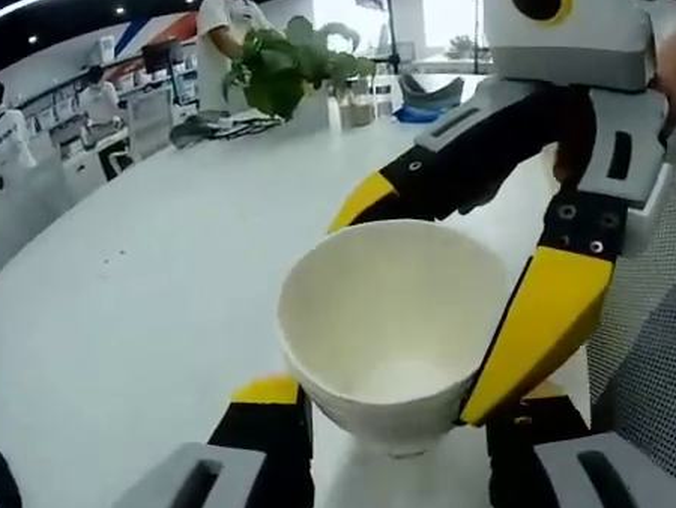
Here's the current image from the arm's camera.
more remote of the surface at (x=223, y=387) and the surface at (x=385, y=420) ... surface at (x=223, y=387)
more remote of the surface at (x=419, y=253) and the surface at (x=313, y=212) ... surface at (x=313, y=212)
more remote of the surface at (x=494, y=59) and the surface at (x=286, y=8) ... surface at (x=286, y=8)
spatial distance the surface at (x=286, y=8) to the surface at (x=313, y=212) (cm) ... 649.3
the surface at (x=311, y=89) depth value (cm) ... 72.6
range the surface at (x=223, y=387) to the surface at (x=494, y=59) (cm) ... 28.6
